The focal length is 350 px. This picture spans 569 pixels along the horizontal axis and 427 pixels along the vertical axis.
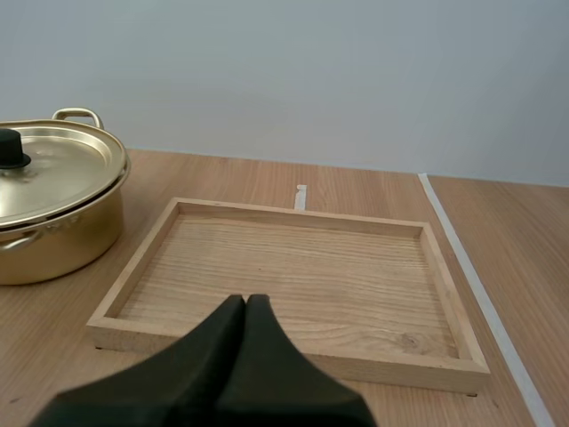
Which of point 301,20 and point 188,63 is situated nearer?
point 301,20

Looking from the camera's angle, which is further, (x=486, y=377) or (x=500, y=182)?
(x=500, y=182)

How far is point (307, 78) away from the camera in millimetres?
412

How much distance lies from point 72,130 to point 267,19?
0.772ft

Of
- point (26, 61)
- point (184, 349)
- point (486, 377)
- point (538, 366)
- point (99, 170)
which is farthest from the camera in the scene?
point (26, 61)

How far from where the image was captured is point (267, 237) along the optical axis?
332 millimetres

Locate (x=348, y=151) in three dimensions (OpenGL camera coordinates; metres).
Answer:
(0.082, 0.088, -0.463)

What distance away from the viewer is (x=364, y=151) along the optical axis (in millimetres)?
461

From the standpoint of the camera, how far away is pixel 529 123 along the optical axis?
1.378 feet

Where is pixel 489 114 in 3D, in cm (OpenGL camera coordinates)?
(24.8, 12.6, -41.8)

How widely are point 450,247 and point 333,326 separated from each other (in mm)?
169

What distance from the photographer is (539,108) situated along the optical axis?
0.41 m

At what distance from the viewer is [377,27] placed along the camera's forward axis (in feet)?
1.22

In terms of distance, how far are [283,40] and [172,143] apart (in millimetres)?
204

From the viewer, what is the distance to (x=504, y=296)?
297mm

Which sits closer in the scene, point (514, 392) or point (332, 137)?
point (514, 392)

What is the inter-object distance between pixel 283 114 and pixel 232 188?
11.7 cm

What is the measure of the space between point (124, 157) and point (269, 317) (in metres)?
0.26

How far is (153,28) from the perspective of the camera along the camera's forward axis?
1.291 feet

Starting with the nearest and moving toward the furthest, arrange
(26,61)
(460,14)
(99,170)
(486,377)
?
(486,377) → (99,170) → (460,14) → (26,61)

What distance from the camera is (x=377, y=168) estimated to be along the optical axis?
1.557ft

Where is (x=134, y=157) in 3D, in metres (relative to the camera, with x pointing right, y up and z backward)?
(-0.208, 0.082, -0.470)

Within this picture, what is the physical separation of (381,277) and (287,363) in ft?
0.79
